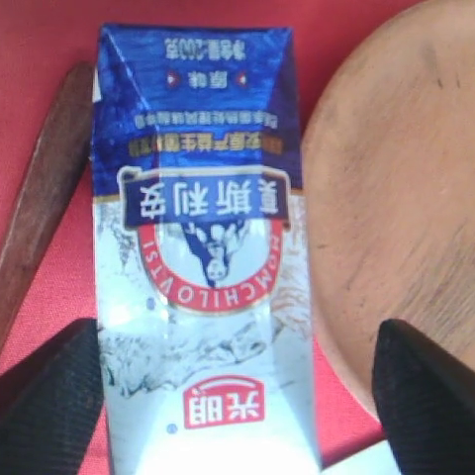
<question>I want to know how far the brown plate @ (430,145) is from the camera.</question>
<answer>~0.160 metres</answer>
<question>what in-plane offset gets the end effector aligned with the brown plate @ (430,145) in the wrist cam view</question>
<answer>right by 0.062 metres, up by 0.040 metres</answer>
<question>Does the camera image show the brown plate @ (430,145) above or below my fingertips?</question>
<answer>above</answer>
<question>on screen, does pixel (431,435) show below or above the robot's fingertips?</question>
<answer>below</answer>
